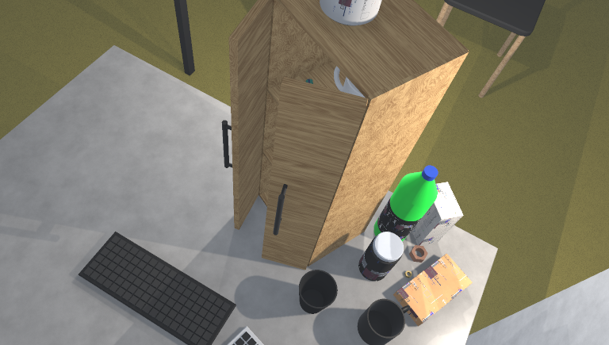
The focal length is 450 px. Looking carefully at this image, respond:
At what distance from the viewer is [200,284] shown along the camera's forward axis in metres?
1.066

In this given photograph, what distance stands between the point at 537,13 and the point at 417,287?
5.580 feet

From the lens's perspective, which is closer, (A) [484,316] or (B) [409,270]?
(B) [409,270]

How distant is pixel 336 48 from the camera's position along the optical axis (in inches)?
24.90

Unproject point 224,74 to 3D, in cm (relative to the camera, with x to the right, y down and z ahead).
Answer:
(-42.3, -51.1, 233.9)

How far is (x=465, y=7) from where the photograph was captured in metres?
2.136

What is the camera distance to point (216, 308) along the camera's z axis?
3.408 feet

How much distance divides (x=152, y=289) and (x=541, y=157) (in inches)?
80.28

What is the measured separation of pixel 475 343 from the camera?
1646 millimetres

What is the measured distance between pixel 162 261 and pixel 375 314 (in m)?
0.536

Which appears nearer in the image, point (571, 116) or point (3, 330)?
point (3, 330)

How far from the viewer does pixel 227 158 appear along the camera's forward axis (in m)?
0.942

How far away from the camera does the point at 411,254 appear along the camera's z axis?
118.1 centimetres

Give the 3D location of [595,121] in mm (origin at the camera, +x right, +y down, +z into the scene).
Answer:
(1586, -277, 2485)

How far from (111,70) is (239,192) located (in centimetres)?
71.2

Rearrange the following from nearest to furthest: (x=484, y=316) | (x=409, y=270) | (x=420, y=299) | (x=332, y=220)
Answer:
(x=332, y=220), (x=420, y=299), (x=409, y=270), (x=484, y=316)

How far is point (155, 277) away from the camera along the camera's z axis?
1061 mm

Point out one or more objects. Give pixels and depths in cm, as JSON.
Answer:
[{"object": "nut", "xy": [421, 251], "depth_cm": 118.8}, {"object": "keyboard", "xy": [158, 292], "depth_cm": 104.2}, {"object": "jar", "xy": [381, 256], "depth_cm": 101.5}, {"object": "bottle", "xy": [408, 203], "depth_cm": 100.5}]
